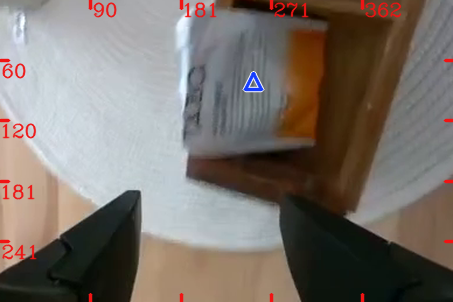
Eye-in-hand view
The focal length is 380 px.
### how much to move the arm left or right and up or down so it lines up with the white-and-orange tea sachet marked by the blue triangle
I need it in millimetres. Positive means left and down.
[-20, -26]

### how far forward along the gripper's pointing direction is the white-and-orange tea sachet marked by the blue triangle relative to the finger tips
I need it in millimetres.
67

